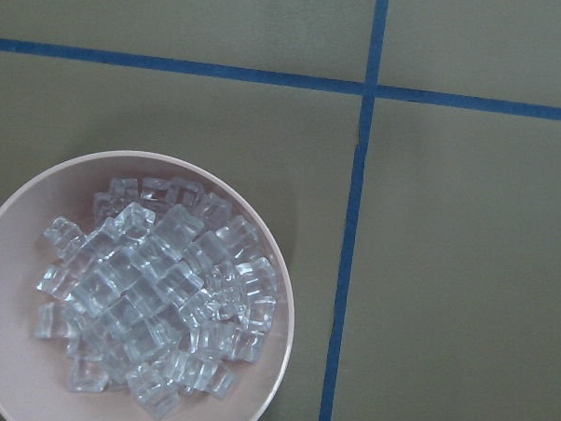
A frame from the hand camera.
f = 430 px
[request] Is the spot at 93,41 less than 200 mm from the camera? Yes or no?
[reply] No
[request] What distance separates the spot at 372,375 from the camera? Answer in a sentence.
[reply] The depth of the spot at 372,375 is 362 mm.
[request] need distance the spot at 517,289 to the spot at 221,211
Answer in a sentence.
[reply] The real-world distance between the spot at 517,289 and the spot at 221,211 is approximately 253 mm.
[request] How far does the spot at 440,20 lie from the point of view of this shot? Answer in a sentence.
[reply] The spot at 440,20 sits 345 mm from the camera.
[request] What's the camera's distance to the spot at 213,397? Answer in a sentence.
[reply] In camera coordinates, the spot at 213,397 has a depth of 319 mm.
[request] Which is closer: the spot at 221,211, the spot at 517,289? Answer in a sentence.
[reply] In the depth comparison of the spot at 221,211 and the spot at 517,289, the closer one is the spot at 221,211.
[request] Say the depth of the spot at 522,98. Answer in a sentence.
[reply] The distance from the camera to the spot at 522,98 is 347 mm.
[request] how far is it the spot at 213,397 to the spot at 372,375
Answer in a sentence.
[reply] The estimated distance from the spot at 372,375 to the spot at 213,397 is 134 mm.
